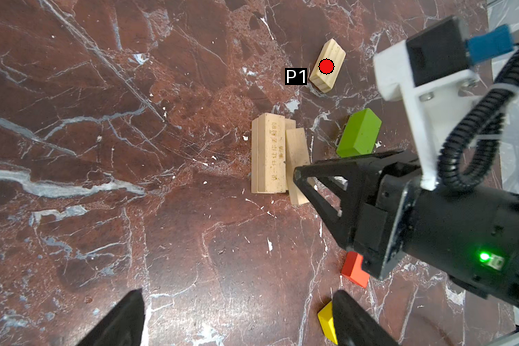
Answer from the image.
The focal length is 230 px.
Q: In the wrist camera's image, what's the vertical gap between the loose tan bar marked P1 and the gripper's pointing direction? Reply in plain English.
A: About 0.068m up.
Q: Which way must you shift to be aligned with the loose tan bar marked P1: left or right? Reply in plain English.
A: Confirmed: right.
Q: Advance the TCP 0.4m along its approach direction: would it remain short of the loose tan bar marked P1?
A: Nope
